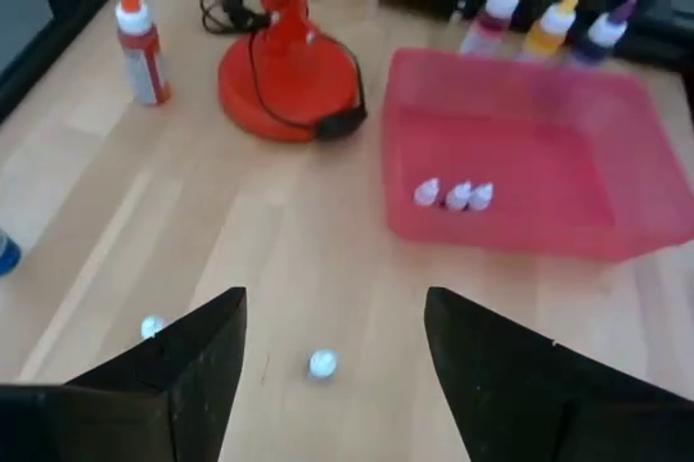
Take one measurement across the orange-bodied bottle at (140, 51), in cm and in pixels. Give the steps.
Actual size ≈ 3.1 cm
Endpoints: (125, 56), (159, 47)
Size in pixels = sqrt((159 - 125)^2 + (56 - 47)^2) = 35 px
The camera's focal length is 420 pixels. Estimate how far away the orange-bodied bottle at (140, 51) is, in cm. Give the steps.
Distance from the camera = focal length * actual size / size in pixels = 420 * 3.1 / 35 = 37.2 cm
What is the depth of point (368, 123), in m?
0.443
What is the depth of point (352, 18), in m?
0.526
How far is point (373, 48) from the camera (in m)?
0.502
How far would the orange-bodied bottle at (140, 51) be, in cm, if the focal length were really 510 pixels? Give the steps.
Distance from the camera = focal length * actual size / size in pixels = 510 * 3.1 / 35 = 45.2 cm
